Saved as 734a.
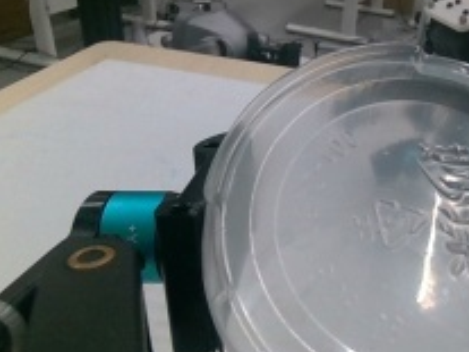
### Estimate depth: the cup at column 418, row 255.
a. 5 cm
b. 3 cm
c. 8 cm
c. 8 cm

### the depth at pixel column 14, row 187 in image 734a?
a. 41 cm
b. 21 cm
a. 41 cm

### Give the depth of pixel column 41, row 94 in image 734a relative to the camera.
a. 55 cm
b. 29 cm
a. 55 cm

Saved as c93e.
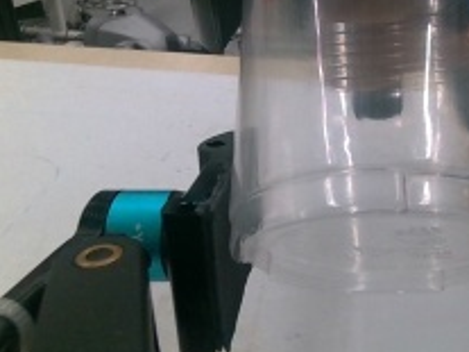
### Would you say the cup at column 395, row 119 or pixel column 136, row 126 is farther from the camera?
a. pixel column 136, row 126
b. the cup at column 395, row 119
a. pixel column 136, row 126

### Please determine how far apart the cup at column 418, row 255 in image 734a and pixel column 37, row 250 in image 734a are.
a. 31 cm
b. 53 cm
a. 31 cm

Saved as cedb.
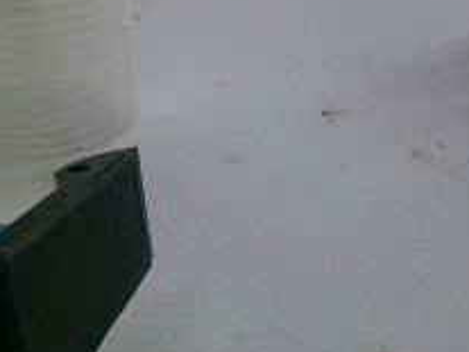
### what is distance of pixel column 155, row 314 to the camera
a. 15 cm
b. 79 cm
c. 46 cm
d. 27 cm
a. 15 cm

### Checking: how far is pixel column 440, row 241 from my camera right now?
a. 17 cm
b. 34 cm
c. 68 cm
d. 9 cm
a. 17 cm

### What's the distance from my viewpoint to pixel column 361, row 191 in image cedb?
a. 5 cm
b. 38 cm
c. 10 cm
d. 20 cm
d. 20 cm

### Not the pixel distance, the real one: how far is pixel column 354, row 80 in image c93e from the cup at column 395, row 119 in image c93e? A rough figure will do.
1 cm

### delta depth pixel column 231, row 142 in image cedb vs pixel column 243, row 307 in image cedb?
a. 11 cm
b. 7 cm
b. 7 cm

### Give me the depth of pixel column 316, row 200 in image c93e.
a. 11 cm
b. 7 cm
b. 7 cm

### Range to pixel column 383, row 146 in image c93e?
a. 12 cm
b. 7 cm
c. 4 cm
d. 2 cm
b. 7 cm

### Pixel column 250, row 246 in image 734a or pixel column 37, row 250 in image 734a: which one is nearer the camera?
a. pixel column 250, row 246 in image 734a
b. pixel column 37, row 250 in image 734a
a. pixel column 250, row 246 in image 734a

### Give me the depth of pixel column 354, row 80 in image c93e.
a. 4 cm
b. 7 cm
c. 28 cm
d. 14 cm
b. 7 cm

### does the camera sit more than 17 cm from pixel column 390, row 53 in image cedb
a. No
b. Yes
b. Yes

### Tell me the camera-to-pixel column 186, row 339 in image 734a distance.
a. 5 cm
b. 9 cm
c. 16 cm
b. 9 cm

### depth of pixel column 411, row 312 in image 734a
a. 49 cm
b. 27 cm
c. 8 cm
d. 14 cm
c. 8 cm

